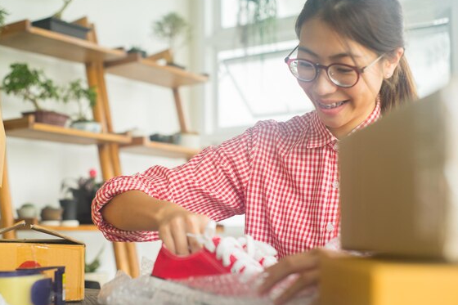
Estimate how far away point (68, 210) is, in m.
3.160
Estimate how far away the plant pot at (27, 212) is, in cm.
300.6
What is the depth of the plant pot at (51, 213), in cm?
303.1
